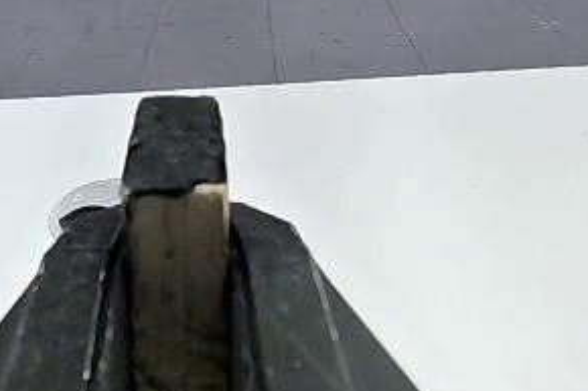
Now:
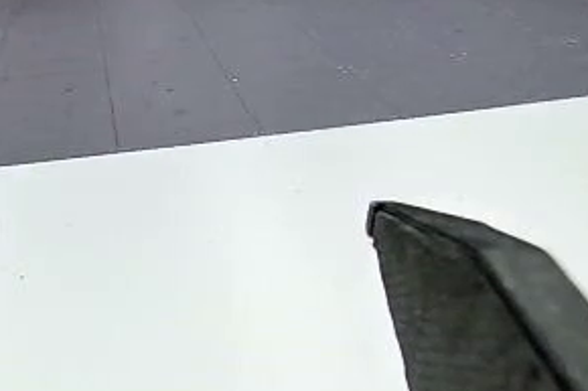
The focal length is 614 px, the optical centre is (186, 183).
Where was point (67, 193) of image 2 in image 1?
[287, 113]
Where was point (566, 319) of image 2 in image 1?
on the gripper
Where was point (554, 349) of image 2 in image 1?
on the gripper
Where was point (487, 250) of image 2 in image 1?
on the gripper
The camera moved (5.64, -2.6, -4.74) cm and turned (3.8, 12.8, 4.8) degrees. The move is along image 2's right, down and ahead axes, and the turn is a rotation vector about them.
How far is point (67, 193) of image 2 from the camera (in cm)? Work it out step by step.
In image 1: (287, 113)
Lens distortion: small
With the camera's turn undone = (287, 113) rotated by (-3.8, -12.8, -4.8) degrees = (144, 152)
Shift in x = 144 − 67 = 77 px
Pixels from centre = 144 − 186 = -42 px
Depth = (focal length × move right − pixels from centre × move ahead) / shift = (614 × 5.64 − (-42) × (-4.74)) / 77 = (3462.96 − 199.08) / 77 = 3263.88 / 77 = 42.4 cm
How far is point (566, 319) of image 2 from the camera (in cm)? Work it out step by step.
In image 1: it moves with the camera, so can't triangulate
Estimated depth ≈ 6.1 cm
